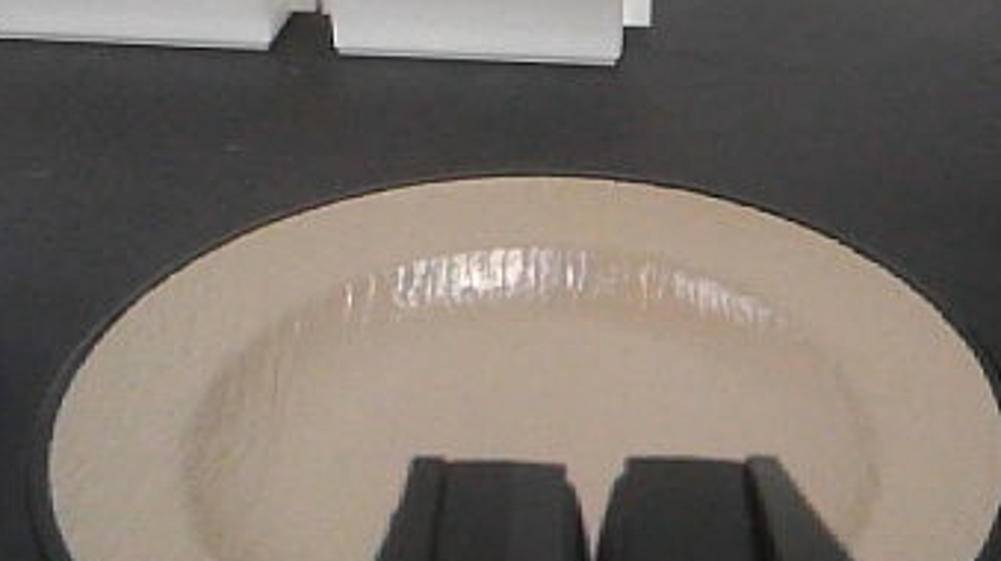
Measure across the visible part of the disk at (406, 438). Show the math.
Real span ≈ 21.7 cm
Endpoints: (49, 486), (980, 361)
Span in the image = √((980 - 49)² + (486 - 361)²) = 939 px
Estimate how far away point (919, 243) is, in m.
0.511
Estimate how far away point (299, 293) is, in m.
0.398
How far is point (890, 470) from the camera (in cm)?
33.3
